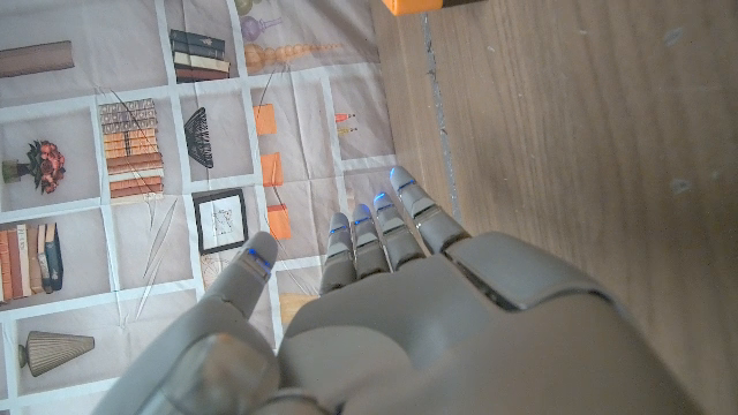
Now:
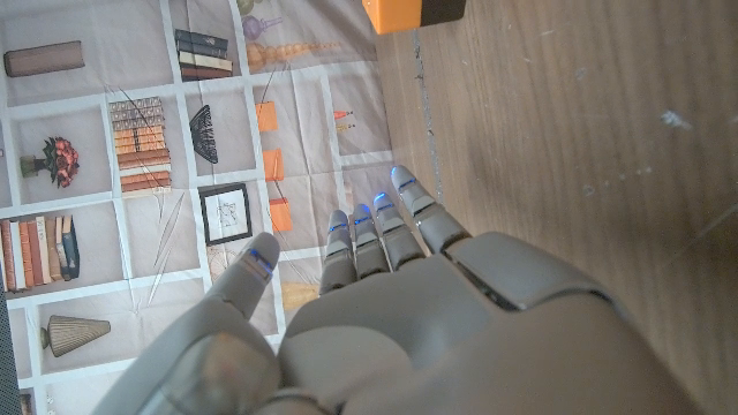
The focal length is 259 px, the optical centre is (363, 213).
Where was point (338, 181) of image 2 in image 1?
[339, 186]
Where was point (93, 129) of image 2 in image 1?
[82, 132]
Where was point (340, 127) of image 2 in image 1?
[342, 130]
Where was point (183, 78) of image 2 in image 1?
[178, 80]
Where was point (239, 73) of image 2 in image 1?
[236, 74]
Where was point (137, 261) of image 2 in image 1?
[126, 271]
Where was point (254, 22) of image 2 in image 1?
[252, 23]
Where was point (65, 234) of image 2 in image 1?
[48, 243]
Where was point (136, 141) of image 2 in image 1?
[127, 144]
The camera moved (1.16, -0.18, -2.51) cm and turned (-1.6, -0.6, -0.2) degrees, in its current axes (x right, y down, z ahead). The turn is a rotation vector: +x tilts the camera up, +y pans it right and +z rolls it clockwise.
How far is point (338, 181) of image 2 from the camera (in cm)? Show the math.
Match in image 1: (339, 186)
Lens distortion: small
Corrected for the turn = (339, 186) rotated by (1.6, 0.6, 0.2) degrees = (342, 179)
Disparity in x = 342 − 338 = 4 px, too small to triangulate
Depth by eye ≈ 54.7 cm
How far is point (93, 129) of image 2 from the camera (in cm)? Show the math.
Match in image 1: (82, 132)
Lens distortion: small
Corrected for the turn = (82, 132) rotated by (1.6, 0.6, 0.2) degrees = (86, 124)
Disparity in x = 86 − 93 = -7 px, too small to triangulate
Depth by eye ≈ 52.9 cm
